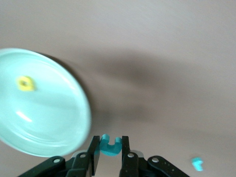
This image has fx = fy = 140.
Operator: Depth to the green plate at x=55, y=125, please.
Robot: about 269 millimeters
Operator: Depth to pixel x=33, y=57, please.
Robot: about 216 millimeters
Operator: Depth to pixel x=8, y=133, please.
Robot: about 273 millimeters
